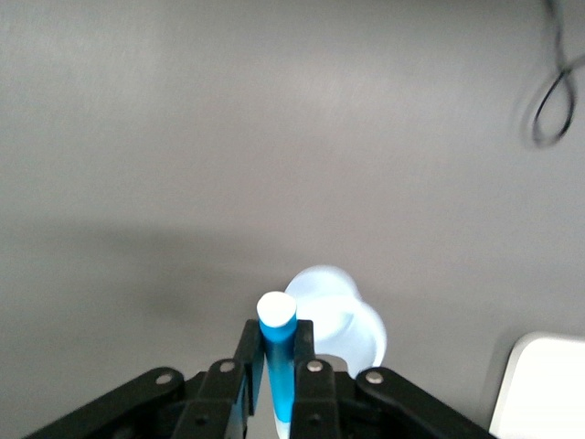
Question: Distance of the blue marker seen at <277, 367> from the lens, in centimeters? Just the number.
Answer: 15.4

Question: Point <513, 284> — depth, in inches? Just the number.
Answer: 15.8

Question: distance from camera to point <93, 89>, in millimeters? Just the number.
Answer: 338

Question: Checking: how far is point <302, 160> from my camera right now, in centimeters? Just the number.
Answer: 36.2

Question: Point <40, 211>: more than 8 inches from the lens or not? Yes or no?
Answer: yes

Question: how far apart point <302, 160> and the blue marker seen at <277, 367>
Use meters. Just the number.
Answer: 0.243

